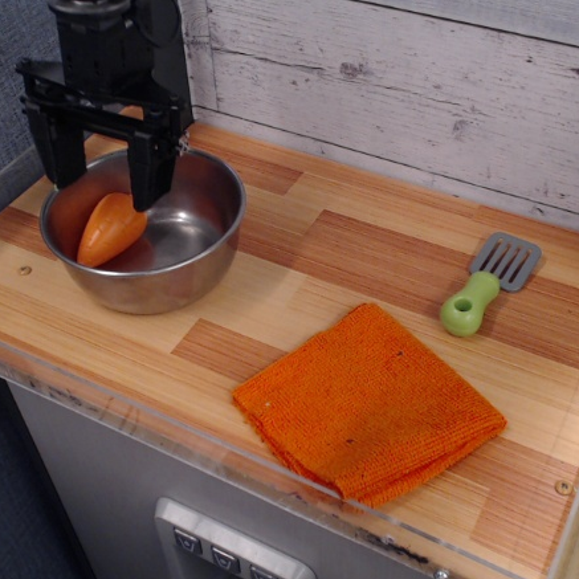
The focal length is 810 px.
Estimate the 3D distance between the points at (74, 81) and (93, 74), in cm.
1.4
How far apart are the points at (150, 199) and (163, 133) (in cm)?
3.9
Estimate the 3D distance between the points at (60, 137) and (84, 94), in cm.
5.0
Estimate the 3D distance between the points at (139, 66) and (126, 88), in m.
0.017
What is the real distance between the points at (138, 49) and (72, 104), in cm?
5.0
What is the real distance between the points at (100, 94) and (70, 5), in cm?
4.6
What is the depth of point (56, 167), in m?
0.455
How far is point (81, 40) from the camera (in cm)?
39.8
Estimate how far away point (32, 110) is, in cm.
43.4
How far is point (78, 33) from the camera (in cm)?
39.7
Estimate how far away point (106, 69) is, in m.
0.404
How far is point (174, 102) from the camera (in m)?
0.412
